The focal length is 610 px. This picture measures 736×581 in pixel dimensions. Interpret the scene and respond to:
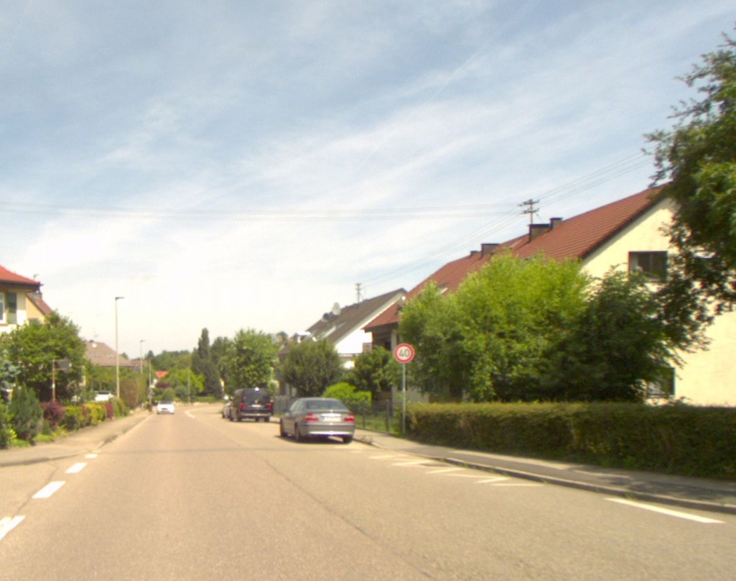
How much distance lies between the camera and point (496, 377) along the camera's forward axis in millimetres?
29473

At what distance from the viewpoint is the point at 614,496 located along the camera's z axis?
10223mm

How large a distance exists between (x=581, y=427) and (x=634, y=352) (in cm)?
1200

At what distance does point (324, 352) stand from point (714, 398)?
69.3 feet

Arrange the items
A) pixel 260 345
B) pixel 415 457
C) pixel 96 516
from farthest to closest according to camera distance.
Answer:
pixel 260 345 > pixel 415 457 > pixel 96 516

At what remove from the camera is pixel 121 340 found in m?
40.3

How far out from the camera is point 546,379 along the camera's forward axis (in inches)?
969

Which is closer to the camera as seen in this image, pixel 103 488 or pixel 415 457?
pixel 103 488

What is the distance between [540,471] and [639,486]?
1.94 meters

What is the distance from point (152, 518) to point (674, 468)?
862 cm

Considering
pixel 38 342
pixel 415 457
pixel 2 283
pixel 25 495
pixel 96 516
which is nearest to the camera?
pixel 96 516

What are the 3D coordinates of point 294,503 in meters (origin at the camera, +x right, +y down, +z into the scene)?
(-1.05, 3.09, 8.79)

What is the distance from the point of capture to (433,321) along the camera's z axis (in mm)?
27929

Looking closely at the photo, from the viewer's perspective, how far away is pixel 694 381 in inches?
1325

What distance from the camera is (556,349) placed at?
25.9 m

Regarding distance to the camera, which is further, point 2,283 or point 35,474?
point 2,283

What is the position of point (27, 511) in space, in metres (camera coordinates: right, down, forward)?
(-4.77, 3.09, 7.50)

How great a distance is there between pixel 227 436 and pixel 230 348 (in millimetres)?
47815

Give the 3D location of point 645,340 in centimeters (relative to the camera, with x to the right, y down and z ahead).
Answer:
(850, 189, 2413)

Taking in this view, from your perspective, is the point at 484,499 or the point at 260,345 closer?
the point at 484,499

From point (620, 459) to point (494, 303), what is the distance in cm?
1365

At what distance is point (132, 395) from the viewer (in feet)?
173

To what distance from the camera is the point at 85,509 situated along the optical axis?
7736mm
